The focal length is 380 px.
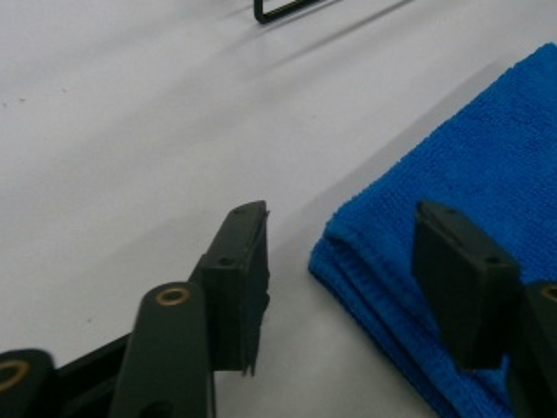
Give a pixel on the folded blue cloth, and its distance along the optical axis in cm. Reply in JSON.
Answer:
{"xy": [542, 201], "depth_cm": 11.7}

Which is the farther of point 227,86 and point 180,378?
point 227,86

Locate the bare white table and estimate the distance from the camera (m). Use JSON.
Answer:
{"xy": [89, 131], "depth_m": 0.148}

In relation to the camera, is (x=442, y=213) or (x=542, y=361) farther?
(x=442, y=213)

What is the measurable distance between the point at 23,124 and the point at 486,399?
176mm

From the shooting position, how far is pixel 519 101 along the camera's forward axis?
149 millimetres

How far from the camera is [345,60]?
17.6 centimetres

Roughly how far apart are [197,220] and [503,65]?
0.556ft

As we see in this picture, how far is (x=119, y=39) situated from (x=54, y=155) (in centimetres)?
6.4

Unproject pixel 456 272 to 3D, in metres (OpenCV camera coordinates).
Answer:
(0.037, 0.013, 0.075)

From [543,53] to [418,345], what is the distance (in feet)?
0.491

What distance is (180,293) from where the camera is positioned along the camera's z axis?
70 millimetres

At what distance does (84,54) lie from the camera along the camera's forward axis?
0.165 meters

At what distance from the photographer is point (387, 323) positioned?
0.105 metres

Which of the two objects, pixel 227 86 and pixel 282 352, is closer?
pixel 282 352

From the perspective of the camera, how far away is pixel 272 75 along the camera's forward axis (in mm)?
168

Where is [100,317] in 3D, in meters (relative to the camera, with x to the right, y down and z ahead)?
(-0.054, 0.033, 0.118)

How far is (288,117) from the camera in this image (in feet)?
0.519

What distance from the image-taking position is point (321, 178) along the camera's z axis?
0.478 ft
